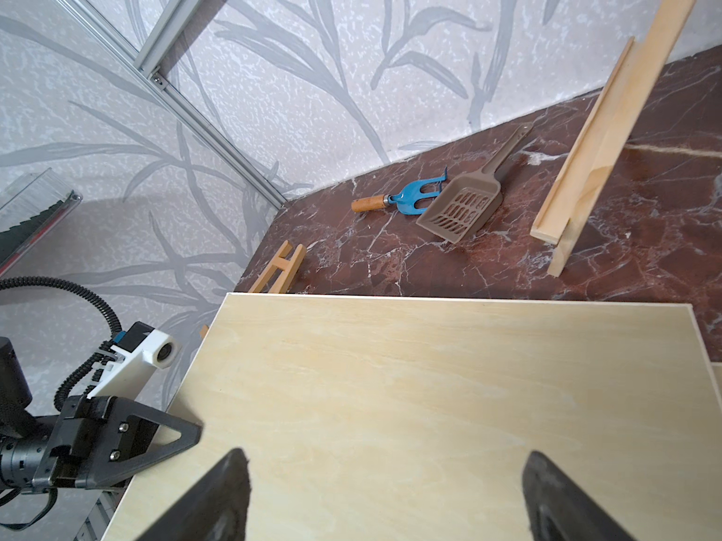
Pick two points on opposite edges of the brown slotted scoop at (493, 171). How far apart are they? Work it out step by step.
True size ≈ 18.5 cm
Edge pixels: (438, 235), (529, 130)
Apparent size = √((529 − 438)² + (235 − 130)²) = 139 px
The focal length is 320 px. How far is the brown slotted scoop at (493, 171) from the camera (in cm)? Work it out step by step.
Depth = focal length × true size / apparent size = 320 × 18.5 / 139 = 42.6 cm
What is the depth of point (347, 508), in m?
0.229
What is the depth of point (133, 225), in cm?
67.7
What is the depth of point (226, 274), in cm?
82.3
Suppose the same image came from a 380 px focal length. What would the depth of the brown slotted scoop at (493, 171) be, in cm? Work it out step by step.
Depth = focal length × true size / apparent size = 380 × 18.5 / 139 = 50.6 cm
